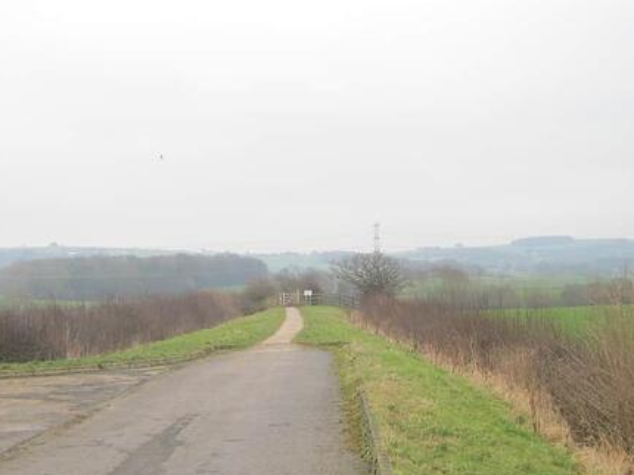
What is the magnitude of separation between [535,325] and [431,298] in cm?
1067

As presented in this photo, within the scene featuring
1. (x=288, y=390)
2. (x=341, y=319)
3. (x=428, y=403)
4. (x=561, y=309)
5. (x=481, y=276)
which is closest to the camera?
(x=428, y=403)

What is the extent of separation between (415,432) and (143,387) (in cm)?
845

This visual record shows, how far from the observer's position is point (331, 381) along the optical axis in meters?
18.2

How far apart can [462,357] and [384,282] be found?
31.1m

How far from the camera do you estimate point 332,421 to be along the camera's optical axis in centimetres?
1277

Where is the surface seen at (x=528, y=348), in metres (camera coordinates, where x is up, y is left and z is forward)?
(-2.72, -5.14, 20.89)

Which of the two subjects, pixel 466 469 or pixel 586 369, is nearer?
pixel 466 469

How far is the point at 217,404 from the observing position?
1487cm

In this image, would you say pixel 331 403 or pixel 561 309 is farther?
pixel 561 309

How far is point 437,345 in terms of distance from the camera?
27139 mm

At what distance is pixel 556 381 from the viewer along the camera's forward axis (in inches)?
652

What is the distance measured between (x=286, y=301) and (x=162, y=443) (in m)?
63.3

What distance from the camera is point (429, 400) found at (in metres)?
13.8

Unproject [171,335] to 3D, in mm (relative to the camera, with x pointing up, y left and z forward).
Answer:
(-5372, 7936, 46698)

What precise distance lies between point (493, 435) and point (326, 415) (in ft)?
9.50

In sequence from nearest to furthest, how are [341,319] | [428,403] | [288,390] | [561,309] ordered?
[428,403]
[288,390]
[561,309]
[341,319]

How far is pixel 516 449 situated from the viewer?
1085 centimetres

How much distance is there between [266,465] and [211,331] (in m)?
31.7

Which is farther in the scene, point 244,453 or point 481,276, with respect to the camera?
point 481,276

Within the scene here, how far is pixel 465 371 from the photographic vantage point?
71.1 feet

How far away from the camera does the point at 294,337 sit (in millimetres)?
32739

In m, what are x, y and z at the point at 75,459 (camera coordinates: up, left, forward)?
(-2.66, 2.88, 10.17)
